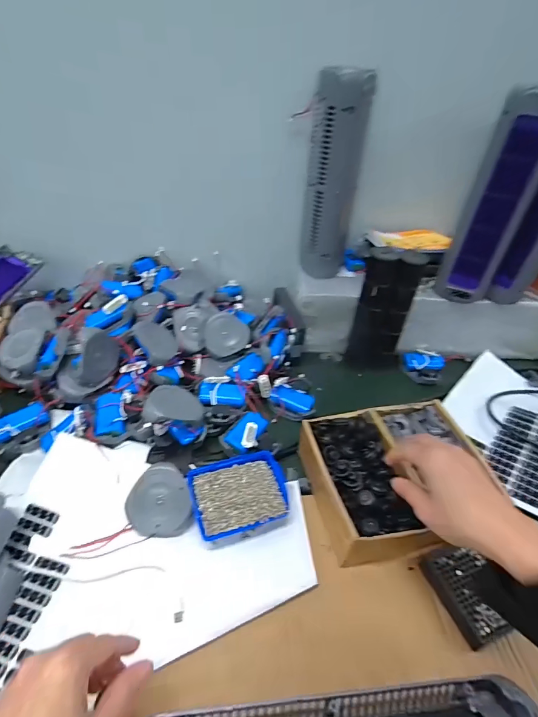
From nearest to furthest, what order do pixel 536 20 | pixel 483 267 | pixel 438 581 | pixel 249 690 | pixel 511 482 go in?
1. pixel 249 690
2. pixel 438 581
3. pixel 511 482
4. pixel 483 267
5. pixel 536 20

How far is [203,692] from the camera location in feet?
1.111

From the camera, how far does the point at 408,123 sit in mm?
1287

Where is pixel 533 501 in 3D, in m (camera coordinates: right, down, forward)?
(0.345, 0.187, 0.495)

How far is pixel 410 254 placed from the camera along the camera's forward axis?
55.2 cm

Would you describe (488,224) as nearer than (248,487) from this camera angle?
No

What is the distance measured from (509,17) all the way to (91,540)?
1.486m

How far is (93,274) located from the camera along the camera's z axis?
0.719 m

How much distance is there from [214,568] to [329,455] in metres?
0.182

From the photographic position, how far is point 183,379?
1.966 feet

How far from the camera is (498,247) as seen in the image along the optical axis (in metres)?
0.587

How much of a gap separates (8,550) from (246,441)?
0.281 metres

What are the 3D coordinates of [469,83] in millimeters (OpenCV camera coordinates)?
(588, -807, 1114)

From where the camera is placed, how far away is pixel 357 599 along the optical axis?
1.351 ft

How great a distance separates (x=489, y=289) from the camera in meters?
0.639

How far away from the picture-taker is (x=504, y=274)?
2.027ft

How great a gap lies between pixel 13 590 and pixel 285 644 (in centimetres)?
28.1

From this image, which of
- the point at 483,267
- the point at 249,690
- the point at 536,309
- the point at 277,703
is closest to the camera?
the point at 277,703

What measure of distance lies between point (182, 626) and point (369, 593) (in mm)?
199

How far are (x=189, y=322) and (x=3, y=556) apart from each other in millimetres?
391

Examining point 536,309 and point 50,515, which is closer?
point 50,515

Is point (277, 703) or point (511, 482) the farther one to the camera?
point (511, 482)

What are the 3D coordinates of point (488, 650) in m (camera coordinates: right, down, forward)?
(0.220, 0.293, 0.381)
